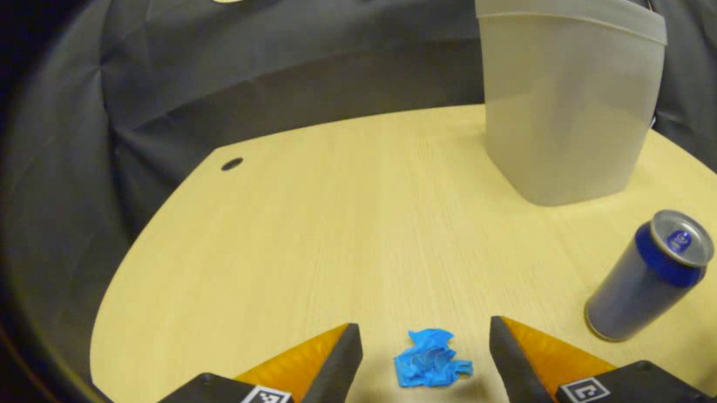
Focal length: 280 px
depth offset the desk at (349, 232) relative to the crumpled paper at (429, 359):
6 in
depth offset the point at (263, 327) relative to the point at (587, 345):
4 in
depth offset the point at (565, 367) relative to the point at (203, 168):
-23 in
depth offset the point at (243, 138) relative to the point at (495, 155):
15 in
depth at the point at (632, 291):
4 in
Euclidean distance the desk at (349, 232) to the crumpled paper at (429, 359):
8 in
